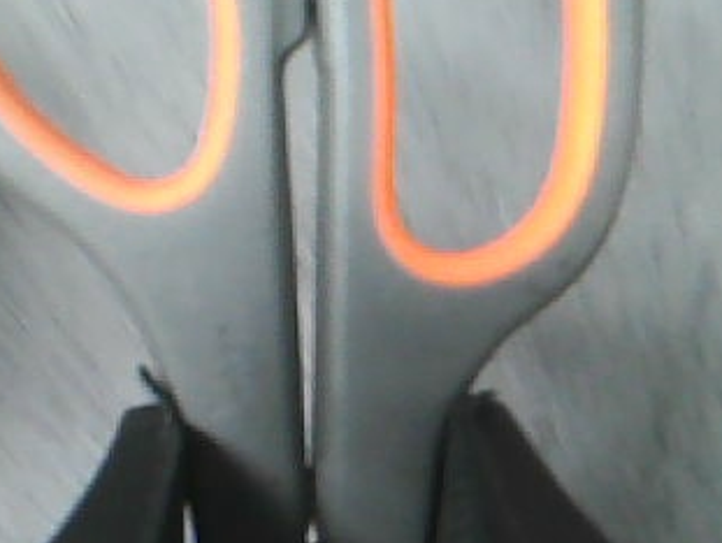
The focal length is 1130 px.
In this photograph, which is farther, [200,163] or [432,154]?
[432,154]

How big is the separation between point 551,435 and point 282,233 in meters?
0.121

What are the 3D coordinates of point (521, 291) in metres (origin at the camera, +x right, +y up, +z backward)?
(0.016, -0.002, -0.118)

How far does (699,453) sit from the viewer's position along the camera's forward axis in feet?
0.719

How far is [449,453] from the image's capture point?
0.342 ft

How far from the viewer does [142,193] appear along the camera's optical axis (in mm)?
109

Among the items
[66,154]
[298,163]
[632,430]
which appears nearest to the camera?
[66,154]

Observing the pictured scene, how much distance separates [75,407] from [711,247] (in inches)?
5.19

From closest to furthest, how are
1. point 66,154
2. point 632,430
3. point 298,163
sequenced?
point 66,154
point 632,430
point 298,163

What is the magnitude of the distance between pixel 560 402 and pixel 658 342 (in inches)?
0.92

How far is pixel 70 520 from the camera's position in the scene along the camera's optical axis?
92 mm

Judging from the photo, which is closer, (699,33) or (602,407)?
(602,407)

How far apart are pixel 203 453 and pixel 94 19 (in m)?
0.174

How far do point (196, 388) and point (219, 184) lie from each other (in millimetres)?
20

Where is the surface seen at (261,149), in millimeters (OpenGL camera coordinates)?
(-10, 12, -112)

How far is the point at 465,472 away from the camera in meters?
0.099

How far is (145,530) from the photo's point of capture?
0.293ft

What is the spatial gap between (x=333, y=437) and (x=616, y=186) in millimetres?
42

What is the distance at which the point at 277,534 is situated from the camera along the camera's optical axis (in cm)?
11.3

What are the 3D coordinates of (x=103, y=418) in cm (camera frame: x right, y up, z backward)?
(-5.1, -2.9, -22.6)

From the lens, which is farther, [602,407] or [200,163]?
[602,407]

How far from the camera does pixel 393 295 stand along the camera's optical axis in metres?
0.112

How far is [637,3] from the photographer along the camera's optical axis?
12.7cm
